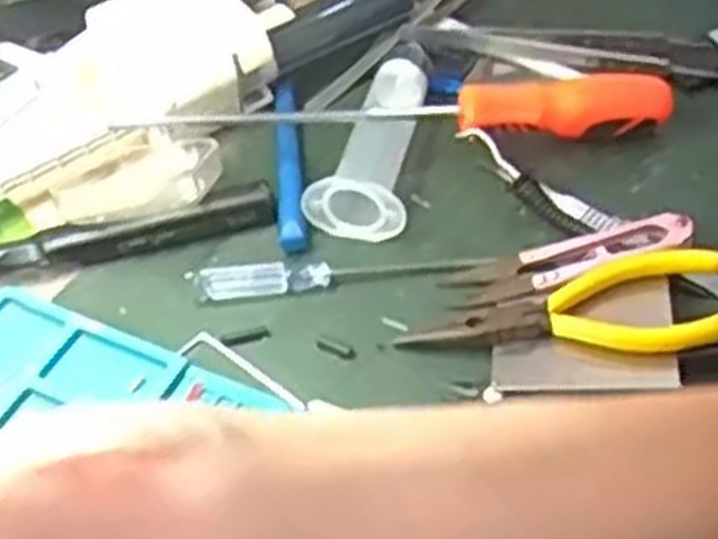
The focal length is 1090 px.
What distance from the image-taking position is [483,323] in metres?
0.417

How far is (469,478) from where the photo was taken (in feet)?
0.588

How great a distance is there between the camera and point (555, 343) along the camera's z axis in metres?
0.410

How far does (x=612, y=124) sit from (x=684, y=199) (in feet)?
0.151

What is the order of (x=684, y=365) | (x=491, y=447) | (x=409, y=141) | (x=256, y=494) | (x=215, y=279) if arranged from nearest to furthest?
(x=256, y=494), (x=491, y=447), (x=684, y=365), (x=215, y=279), (x=409, y=141)

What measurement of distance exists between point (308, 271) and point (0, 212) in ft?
0.483

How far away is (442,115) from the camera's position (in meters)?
0.494

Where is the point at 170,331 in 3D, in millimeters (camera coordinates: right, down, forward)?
(-75, 25, 435)

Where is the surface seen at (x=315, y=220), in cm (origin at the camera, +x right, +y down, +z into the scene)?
(-1.8, -2.1, 46.7)

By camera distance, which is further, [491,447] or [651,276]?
[651,276]

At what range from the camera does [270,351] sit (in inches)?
16.73

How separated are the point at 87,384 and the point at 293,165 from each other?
0.455ft

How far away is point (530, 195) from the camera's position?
1.537 feet

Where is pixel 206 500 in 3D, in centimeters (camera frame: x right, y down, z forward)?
(-2.2, 3.3, 15.5)

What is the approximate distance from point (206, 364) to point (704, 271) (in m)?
0.199

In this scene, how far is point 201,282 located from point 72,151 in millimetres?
89

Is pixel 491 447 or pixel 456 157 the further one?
pixel 456 157

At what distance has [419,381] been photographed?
0.412m

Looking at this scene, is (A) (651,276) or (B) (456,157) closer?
(A) (651,276)

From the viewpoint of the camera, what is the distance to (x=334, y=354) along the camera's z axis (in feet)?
1.389

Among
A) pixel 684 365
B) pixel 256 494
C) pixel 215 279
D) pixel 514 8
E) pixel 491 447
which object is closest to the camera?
pixel 256 494

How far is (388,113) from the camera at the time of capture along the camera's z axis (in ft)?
1.643

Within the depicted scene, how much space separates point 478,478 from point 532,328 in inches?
9.40
